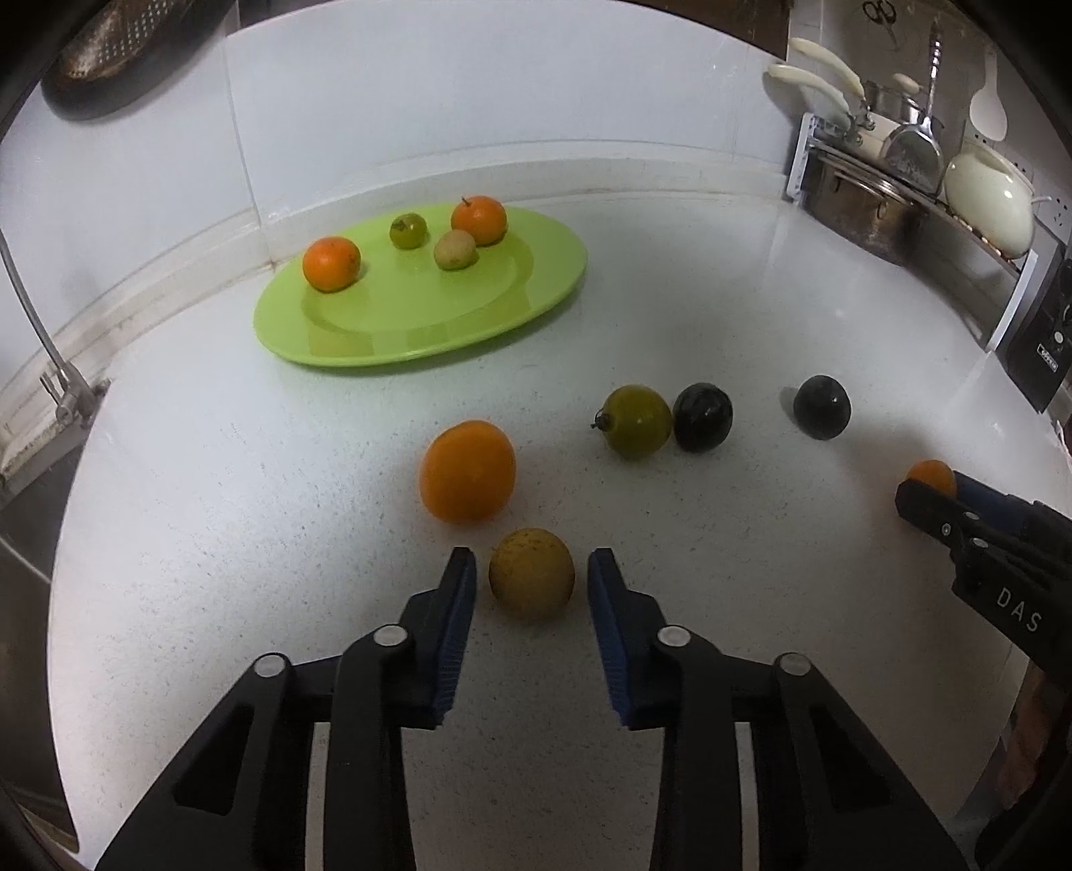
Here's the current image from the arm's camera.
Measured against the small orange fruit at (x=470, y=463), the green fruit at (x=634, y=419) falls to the right in the image.
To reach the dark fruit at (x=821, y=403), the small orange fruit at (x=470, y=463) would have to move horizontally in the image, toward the right.
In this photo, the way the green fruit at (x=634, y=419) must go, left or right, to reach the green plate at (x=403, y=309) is left.
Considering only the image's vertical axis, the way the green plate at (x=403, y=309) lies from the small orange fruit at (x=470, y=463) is up.
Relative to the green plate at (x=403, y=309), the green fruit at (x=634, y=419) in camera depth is closer.
